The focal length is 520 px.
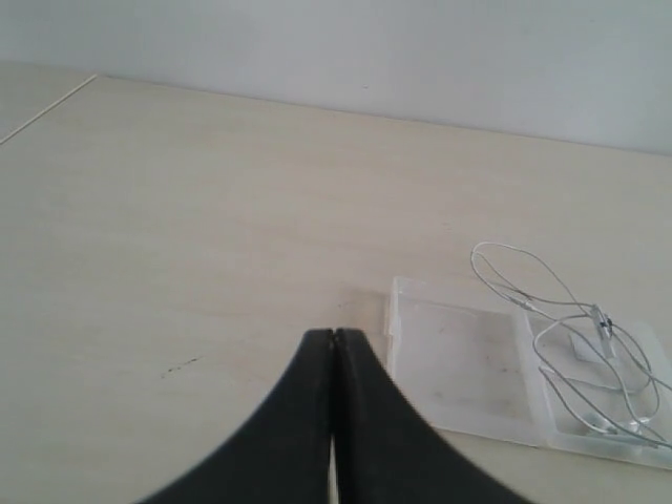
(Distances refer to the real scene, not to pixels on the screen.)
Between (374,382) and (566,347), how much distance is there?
32.8 cm

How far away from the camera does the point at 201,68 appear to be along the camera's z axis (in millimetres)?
659

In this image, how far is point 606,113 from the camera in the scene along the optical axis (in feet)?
2.099

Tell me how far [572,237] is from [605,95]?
23.8cm

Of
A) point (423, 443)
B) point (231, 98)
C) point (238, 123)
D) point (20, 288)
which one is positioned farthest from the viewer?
point (231, 98)

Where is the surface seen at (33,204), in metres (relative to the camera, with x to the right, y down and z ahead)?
(-0.259, -0.021, 0.449)

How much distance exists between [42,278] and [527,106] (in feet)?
1.823

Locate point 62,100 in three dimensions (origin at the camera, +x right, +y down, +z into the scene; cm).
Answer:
(-32.5, -15.4, 62.4)

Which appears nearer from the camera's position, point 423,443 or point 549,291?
point 423,443

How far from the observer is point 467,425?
312 millimetres

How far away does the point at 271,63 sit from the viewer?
64.2cm

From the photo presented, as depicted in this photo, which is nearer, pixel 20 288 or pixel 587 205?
pixel 20 288

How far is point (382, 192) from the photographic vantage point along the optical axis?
52.3cm

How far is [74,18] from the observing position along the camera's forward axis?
635 mm

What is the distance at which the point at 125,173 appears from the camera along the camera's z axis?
50.3 cm

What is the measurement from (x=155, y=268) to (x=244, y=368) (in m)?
0.119

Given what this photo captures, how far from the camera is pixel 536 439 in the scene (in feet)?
1.013
